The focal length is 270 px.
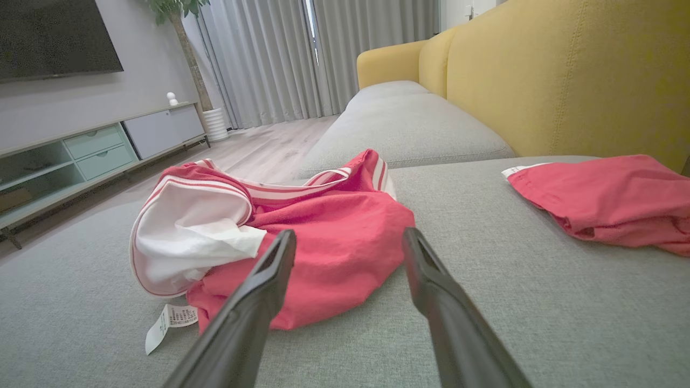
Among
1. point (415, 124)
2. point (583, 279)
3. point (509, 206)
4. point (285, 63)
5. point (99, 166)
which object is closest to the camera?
point (583, 279)

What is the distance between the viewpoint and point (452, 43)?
52.73 inches

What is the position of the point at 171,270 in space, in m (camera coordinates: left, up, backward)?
(0.144, -0.046, -0.218)

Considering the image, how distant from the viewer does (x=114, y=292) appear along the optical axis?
28.1cm

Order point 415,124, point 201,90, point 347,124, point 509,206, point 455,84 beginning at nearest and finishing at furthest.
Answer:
point 509,206 → point 415,124 → point 347,124 → point 455,84 → point 201,90

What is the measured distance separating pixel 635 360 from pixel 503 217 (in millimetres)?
158

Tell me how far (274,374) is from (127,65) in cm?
333.4

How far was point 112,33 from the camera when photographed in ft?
7.387

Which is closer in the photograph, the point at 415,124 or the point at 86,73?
the point at 415,124

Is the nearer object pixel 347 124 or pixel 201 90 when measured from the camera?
pixel 347 124

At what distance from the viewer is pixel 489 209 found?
302 millimetres

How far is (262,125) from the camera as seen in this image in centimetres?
377.3

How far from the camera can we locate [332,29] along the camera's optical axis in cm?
319.8

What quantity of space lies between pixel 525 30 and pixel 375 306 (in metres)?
0.739

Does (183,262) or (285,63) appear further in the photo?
(285,63)

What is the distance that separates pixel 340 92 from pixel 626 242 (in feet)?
12.172

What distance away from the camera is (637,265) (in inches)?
8.10

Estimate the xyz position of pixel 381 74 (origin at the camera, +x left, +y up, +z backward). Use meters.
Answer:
(-0.358, 1.387, -2.590)

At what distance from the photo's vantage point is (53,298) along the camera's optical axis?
11.53 inches

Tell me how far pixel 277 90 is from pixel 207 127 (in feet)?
3.685

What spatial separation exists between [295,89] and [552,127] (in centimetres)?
357.1

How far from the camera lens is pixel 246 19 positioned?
325.1 cm

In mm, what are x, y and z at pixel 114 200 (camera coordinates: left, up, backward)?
(1644, 108, -1846)
